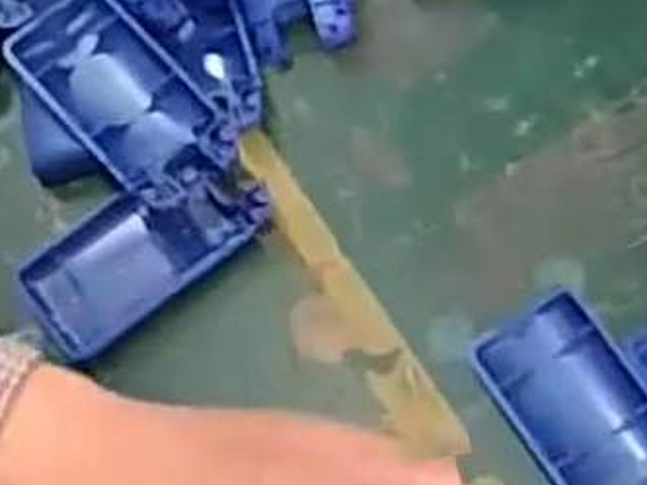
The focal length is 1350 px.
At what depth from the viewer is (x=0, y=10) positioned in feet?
1.74

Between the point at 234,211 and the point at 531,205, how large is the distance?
11.0 centimetres

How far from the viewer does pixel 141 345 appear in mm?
492

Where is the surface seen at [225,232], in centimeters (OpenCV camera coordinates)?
(-3.6, -0.3, 50.5)

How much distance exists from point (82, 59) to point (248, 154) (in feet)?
0.25

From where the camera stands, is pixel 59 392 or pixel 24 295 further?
pixel 24 295

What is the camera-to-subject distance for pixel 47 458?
392 millimetres

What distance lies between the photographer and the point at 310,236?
499 millimetres

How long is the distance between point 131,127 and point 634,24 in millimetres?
195

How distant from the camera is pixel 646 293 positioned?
0.48m

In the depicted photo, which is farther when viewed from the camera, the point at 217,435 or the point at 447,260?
the point at 447,260

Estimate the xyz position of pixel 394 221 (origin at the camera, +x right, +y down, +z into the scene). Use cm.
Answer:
(2.7, -0.8, 50.5)

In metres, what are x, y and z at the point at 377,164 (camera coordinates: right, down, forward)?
(0.020, -0.029, 0.513)

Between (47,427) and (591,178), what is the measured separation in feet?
0.72

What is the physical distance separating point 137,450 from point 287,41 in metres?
0.20

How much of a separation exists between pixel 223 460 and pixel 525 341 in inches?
4.92

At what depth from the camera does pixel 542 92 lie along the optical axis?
20.29 inches

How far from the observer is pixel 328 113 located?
52.4 centimetres

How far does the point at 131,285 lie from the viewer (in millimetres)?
507

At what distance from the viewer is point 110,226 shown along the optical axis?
1.668 feet

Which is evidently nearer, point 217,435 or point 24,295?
point 217,435
